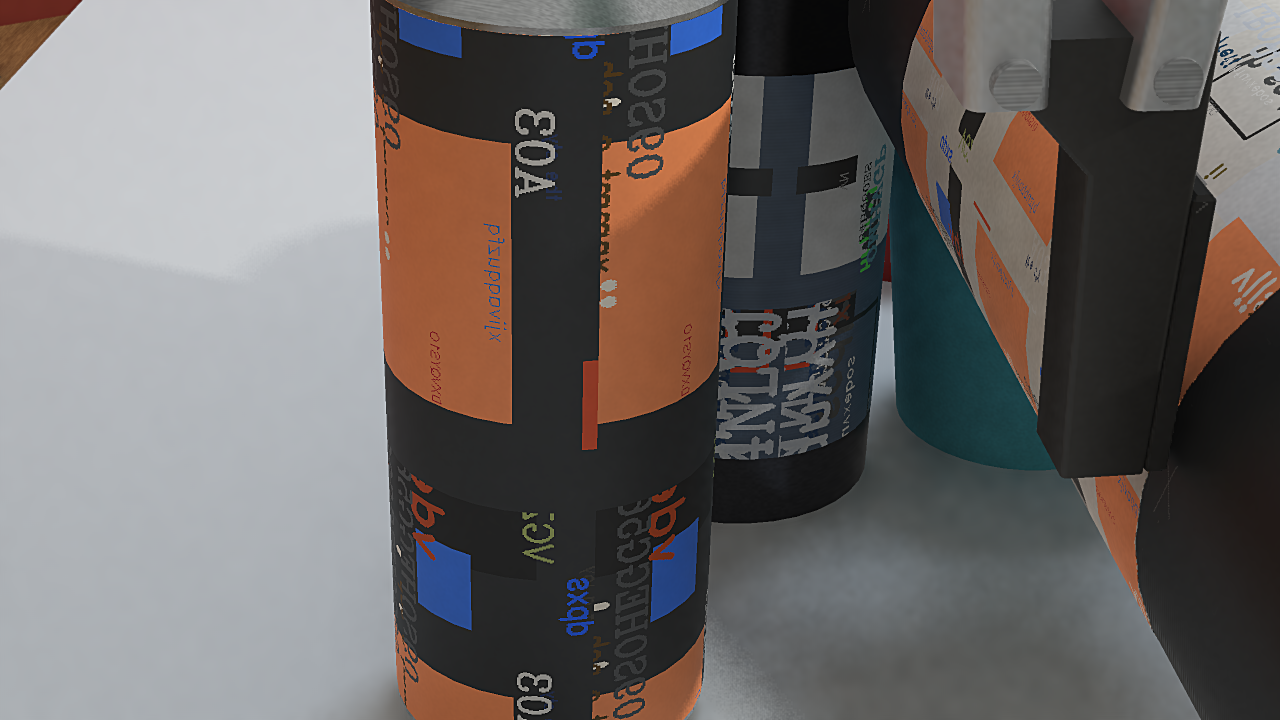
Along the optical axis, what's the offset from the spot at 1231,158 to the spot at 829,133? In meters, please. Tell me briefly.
0.139m behind.
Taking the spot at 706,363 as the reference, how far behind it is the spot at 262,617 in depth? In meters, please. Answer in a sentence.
The gap is 0.061m.
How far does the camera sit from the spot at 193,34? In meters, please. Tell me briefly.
Around 0.645m.
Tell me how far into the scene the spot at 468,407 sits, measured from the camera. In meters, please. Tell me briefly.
Looks like 0.294m.
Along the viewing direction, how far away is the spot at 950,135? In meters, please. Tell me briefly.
About 0.284m from the camera.
